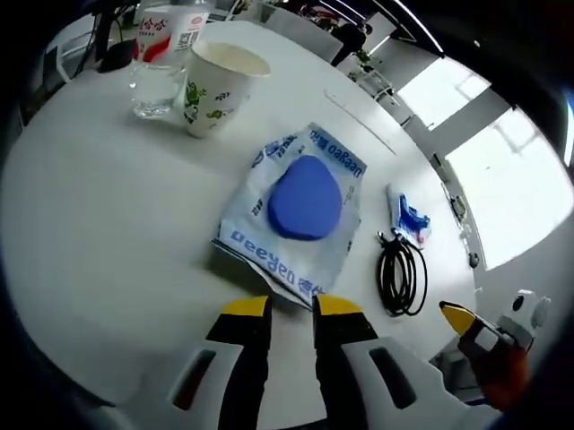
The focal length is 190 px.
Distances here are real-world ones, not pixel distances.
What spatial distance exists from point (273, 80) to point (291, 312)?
367 mm

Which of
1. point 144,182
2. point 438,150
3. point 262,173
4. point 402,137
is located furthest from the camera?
point 438,150

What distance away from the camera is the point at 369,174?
313 millimetres

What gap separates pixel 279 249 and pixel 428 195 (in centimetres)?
67.3

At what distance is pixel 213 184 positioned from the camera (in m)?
0.145

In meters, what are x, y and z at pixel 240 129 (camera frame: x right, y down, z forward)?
(-0.057, -0.093, 0.189)

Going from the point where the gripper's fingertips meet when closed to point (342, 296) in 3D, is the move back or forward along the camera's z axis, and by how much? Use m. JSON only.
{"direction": "forward", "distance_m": 0.043}

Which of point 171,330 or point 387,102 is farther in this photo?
point 387,102

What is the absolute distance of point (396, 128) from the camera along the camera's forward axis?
804 mm

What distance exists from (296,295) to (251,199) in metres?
0.081

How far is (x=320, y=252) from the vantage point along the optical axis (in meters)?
0.173

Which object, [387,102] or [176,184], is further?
[387,102]

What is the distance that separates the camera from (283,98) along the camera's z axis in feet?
0.903

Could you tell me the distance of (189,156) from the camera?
142 millimetres

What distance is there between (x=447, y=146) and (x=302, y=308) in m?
3.262

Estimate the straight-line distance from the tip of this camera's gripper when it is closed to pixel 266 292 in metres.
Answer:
0.020

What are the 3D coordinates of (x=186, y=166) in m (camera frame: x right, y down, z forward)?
(-0.089, -0.040, 0.137)

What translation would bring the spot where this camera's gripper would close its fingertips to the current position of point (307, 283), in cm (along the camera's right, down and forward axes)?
(1.4, 0.3, 1.4)

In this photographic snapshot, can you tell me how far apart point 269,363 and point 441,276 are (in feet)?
1.605

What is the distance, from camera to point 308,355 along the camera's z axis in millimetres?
123

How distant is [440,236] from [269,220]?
608 mm

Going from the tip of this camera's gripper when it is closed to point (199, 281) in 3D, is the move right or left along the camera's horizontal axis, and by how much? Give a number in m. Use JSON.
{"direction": "left", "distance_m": 0.059}

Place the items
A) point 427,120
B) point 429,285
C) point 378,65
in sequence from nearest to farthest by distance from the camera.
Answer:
point 429,285 < point 427,120 < point 378,65

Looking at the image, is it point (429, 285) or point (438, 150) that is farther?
point (438, 150)

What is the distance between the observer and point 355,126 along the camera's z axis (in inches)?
15.64

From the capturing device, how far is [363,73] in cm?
248.5

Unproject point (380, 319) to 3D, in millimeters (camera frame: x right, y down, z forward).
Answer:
(105, 126, 183)
